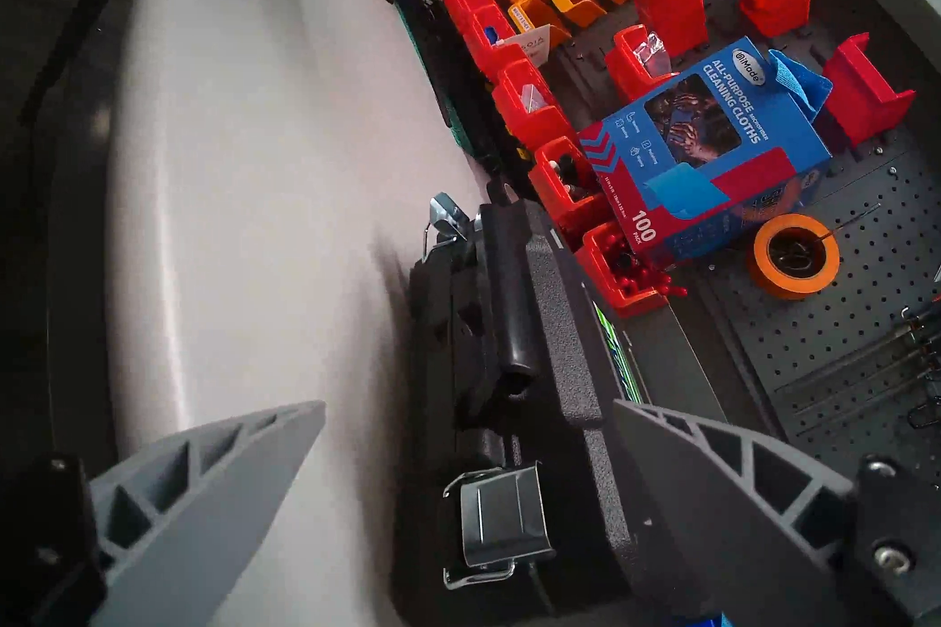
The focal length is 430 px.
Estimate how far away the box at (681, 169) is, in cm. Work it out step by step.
Real size ≈ 23.6 cm
Edge pixels: (612, 207), (799, 107)
Size in pixels = √((799 - 612)² + (207 - 107)²) = 212 px
Distance = focal length · real size / size in pixels = 430 · 23.6 / 212 = 47.9 cm
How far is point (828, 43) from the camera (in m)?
0.57
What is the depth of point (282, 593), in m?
0.14
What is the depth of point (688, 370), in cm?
59.4
